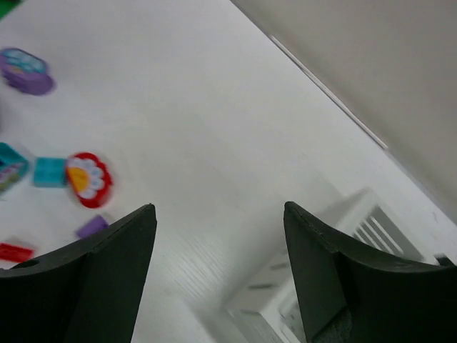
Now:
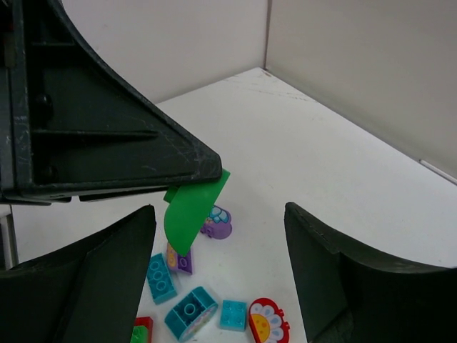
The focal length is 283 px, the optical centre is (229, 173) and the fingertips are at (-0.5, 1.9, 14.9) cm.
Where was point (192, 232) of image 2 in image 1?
out of view
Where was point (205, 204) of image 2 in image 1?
out of view
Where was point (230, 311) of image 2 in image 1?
[45, 167]
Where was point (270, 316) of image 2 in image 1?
[90, 169]
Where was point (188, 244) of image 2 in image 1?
out of view
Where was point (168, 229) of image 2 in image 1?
out of view
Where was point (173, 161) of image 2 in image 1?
out of view
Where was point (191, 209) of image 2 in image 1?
out of view
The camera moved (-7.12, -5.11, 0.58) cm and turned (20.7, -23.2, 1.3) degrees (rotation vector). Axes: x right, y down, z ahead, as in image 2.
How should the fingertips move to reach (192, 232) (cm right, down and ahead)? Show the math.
In image 1: out of view, so can't triangulate
Depth ≈ 13.8 cm
Right of the camera = (x − centre x) × depth ÷ focal length = (192 − 229) × 13.8 ÷ 283 = -1.8 cm
Down from the camera = (y − centre y) × depth ÷ focal length = (232 − 173) × 13.8 ÷ 283 = 2.9 cm
Offset = (right, down, depth) − fingertips = (-1.8, 2.9, 13.8) − (-0.5, 1.9, 14.9) = (-1.3, 1.0, -1.1) cm
Between the fingers? yes
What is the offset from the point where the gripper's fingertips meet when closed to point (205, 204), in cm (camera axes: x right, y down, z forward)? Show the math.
In image 1: out of view, so can't triangulate
Depth ≈ 13.8 cm
Right of the camera = (x − centre x) × depth ÷ focal length = (205 − 229) × 13.8 ÷ 283 = -1.2 cm
Down from the camera = (y − centre y) × depth ÷ focal length = (204 − 173) × 13.8 ÷ 283 = 1.5 cm
Offset = (right, down, depth) − fingertips = (-1.2, 1.5, 13.8) − (-0.5, 1.9, 14.9) = (-0.7, -0.4, -1.1) cm
Between the fingers? maybe
